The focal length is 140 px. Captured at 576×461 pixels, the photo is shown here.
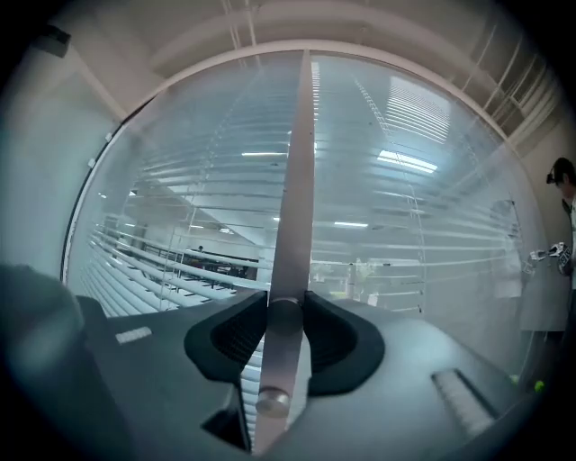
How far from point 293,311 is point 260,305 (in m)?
0.029

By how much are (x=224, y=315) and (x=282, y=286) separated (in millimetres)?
55

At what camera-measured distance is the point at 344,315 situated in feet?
0.211

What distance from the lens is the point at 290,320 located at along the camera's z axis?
101 millimetres

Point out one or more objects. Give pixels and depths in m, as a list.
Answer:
- round knob [286,321]: 0.101 m

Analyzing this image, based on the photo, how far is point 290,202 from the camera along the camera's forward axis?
0.121m

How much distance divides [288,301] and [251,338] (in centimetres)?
4.1

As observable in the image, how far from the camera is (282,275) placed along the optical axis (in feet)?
0.362

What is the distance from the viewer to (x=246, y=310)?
0.076 m

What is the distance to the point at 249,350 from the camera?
75 millimetres

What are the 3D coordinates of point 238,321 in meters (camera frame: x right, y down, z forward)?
(-0.027, 0.056, 0.067)

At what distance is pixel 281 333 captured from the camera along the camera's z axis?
3.90 inches

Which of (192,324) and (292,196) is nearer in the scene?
(192,324)

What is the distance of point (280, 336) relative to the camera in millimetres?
99

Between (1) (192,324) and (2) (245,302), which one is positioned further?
(2) (245,302)

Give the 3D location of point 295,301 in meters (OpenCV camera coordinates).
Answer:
(0.008, 0.063, 0.106)

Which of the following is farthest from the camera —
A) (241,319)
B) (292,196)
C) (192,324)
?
(292,196)
